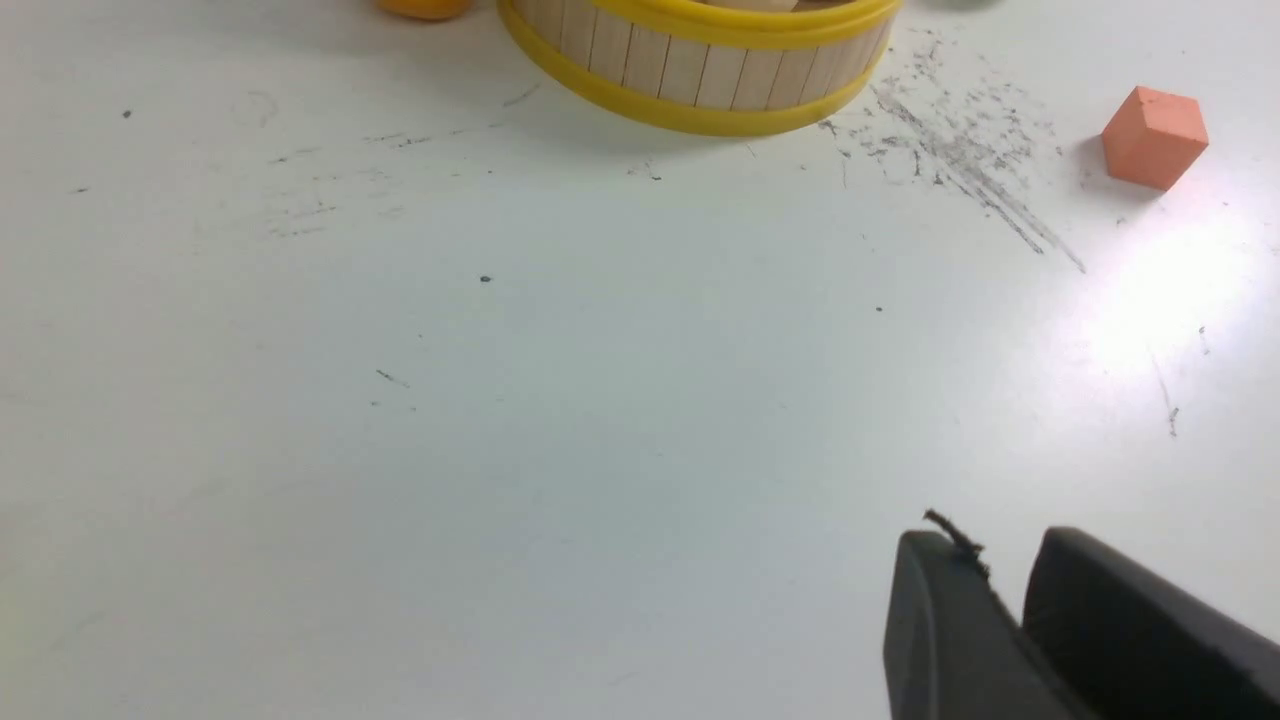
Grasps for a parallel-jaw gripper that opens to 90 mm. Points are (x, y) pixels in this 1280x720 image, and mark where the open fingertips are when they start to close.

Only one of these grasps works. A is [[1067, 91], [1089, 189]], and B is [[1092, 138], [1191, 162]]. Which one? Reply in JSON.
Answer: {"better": "B", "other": "misses"}

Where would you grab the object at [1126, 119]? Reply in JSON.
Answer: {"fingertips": [[1104, 101], [1174, 204]]}

